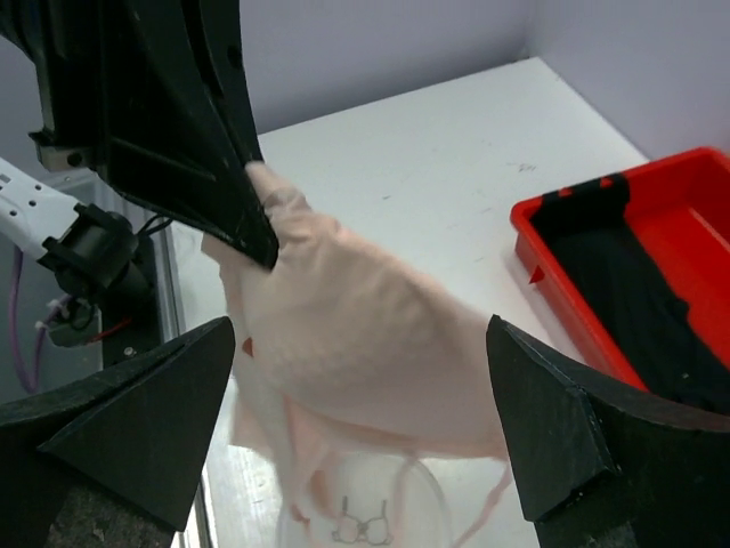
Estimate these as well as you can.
Report fingertip-to-bra at (378, 331) range. Answer in a sentence. -> Distance from the claw tips to the bra at (378, 331) is estimated at 0.8 inches.
